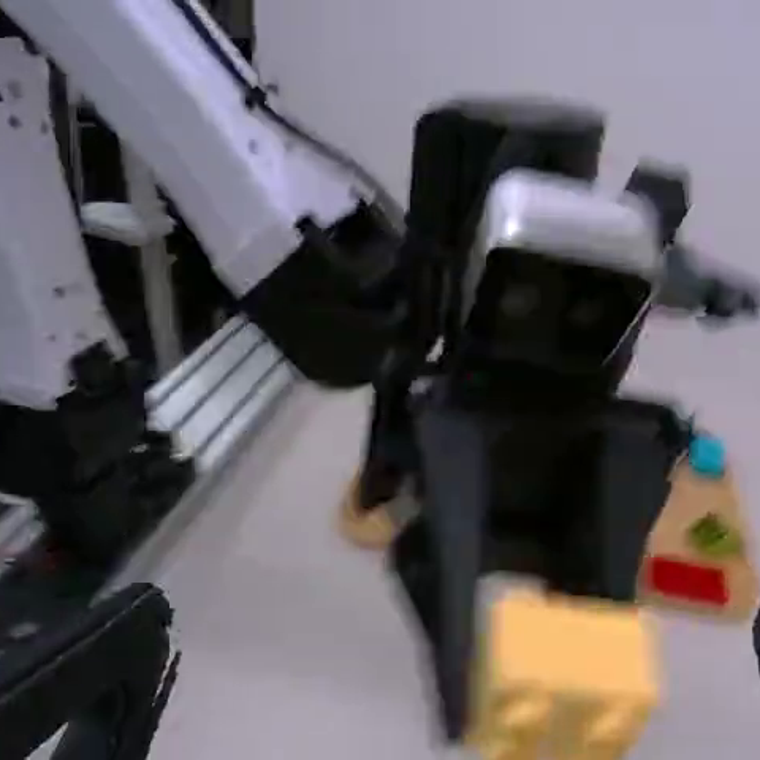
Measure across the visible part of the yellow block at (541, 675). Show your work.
Physical size ~ 3.5 cm
Edge pixels: (475, 665), (658, 695)
Size in pixels = sqrt((658 - 475)**2 + (695 - 665)**2) = 185 px
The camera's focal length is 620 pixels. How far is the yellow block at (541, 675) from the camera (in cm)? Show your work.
Distance from the camera = focal length * physical size / size in pixels = 620 * 3.5 / 185 = 11.7 cm
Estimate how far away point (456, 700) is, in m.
0.13
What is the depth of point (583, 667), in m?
0.12
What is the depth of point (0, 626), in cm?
40.8
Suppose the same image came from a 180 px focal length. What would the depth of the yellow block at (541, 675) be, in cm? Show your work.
Distance from the camera = focal length * physical size / size in pixels = 180 * 3.5 / 185 = 3.4 cm
